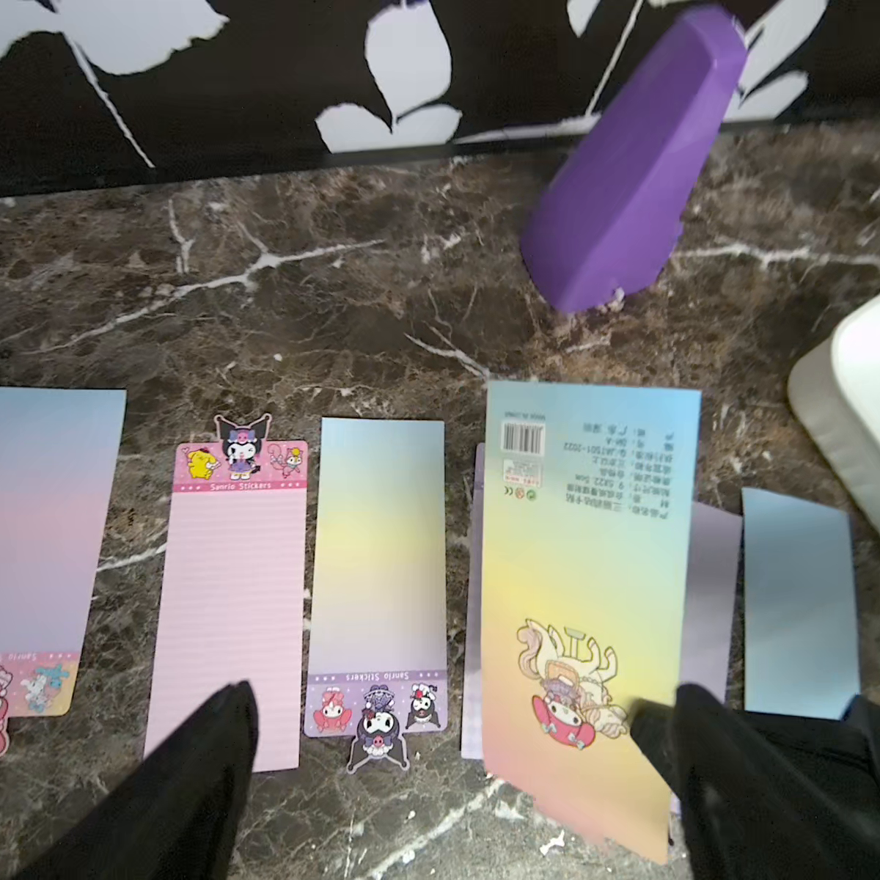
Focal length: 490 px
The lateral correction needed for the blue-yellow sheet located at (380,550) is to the left.
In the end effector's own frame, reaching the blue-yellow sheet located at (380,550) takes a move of 2.0 in left, 6.0 in down and 8.8 in forward.
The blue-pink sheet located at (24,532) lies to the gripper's left.
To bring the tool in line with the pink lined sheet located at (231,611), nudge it left.
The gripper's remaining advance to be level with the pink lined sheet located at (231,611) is 7.4 in.
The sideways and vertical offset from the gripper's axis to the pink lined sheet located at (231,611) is 5.9 in left and 6.7 in down.
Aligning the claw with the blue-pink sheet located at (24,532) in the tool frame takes 11.5 in left and 4.9 in down.
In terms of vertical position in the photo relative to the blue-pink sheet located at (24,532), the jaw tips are further down.
